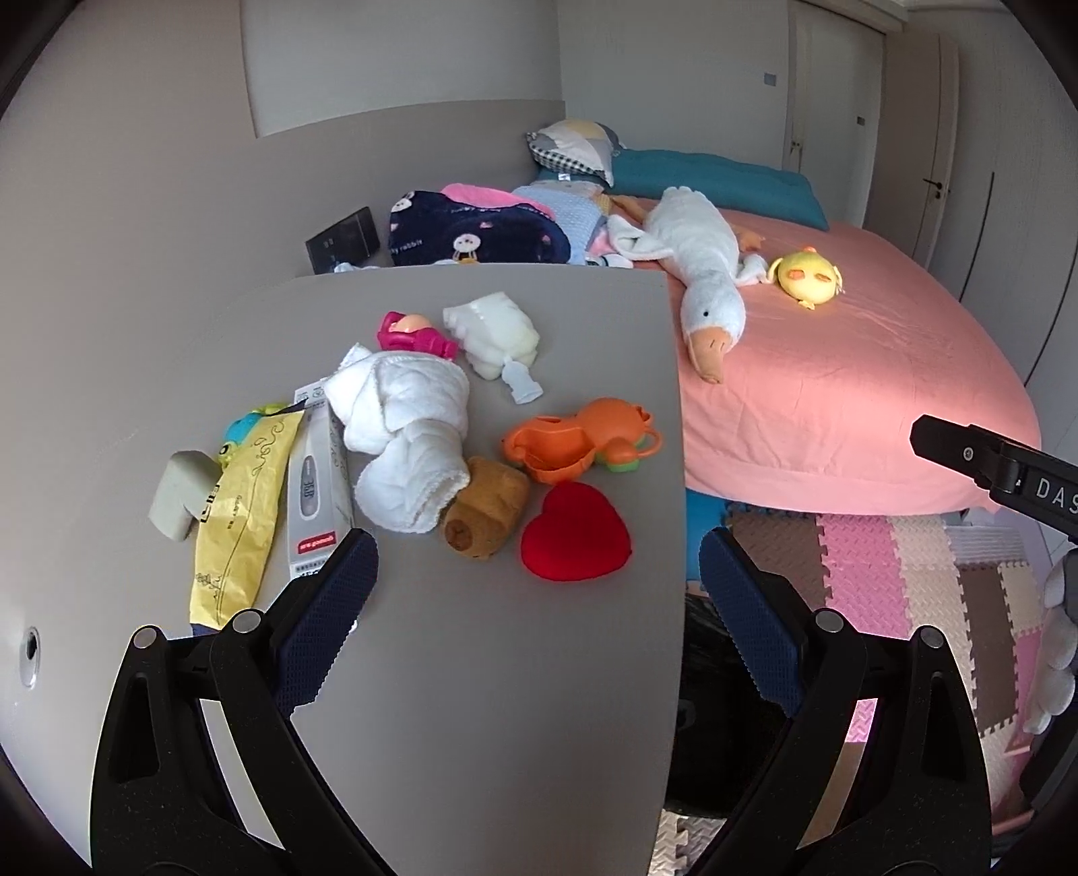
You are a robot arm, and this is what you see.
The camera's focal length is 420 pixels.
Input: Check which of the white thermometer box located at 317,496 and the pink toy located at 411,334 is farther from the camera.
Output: the pink toy
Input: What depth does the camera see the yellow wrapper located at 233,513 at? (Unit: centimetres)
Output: about 17.0cm
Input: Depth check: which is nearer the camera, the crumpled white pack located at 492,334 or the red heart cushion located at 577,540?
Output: the red heart cushion
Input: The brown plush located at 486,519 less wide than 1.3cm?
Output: no
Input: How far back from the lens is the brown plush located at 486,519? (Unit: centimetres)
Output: about 17.0cm
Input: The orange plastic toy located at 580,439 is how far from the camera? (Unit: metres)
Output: about 0.209m
